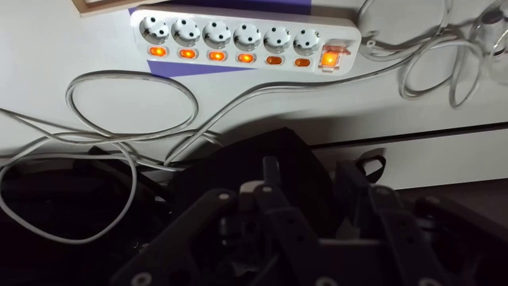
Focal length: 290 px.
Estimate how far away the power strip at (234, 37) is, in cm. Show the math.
True size ~ 31.1 cm
Edge pixels: (133, 29), (358, 48)
Size in the image = sqrt((358 - 133)**2 + (48 - 29)**2) = 226 px
Depth = focal length * true size / size in the image = 290 * 31.1 / 226 = 39.9 cm
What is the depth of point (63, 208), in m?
0.575
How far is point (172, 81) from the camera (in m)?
0.485
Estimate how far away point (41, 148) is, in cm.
58.0
